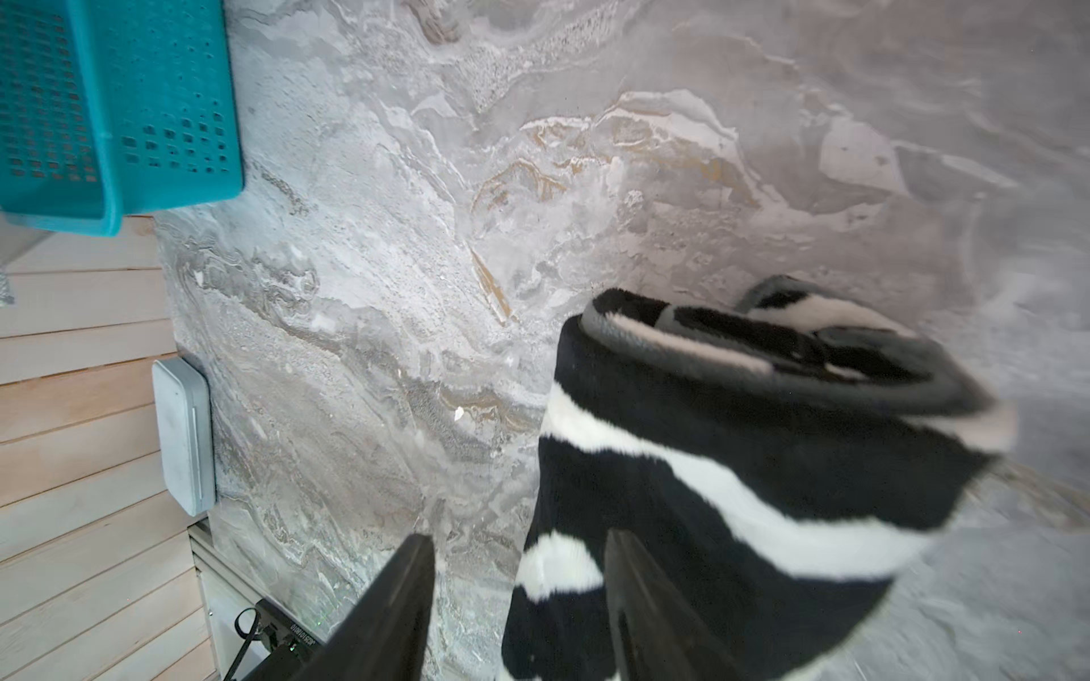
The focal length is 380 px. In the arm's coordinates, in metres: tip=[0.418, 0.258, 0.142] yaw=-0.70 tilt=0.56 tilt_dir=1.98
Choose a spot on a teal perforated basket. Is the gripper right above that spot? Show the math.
Teal perforated basket: at (117, 105)
Where the gripper would land: (607, 451)
Gap right in the picture: about -0.361 m
Gap up in the picture: about 0.157 m
Picture right, in the arm's axes = (cos(yaw), sin(yaw)) = (cos(-0.70), sin(-0.70)) = (0.765, -0.644)
Picture up, in the arm's axes = (-sin(yaw), cos(yaw)) = (0.644, 0.765)
Move = gap right * picture right + gap up * picture up = -0.361 * (0.765, -0.644) + 0.157 * (0.644, 0.765) = (-0.175, 0.353) m
Target = tip + move = (0.418, 0.258) + (-0.175, 0.353) = (0.243, 0.611) m
Length of the move = sqrt((-0.175)^2 + 0.353^2) = 0.394 m
Lined up (within 0.02 m)? 0.394 >= 0.02, so no
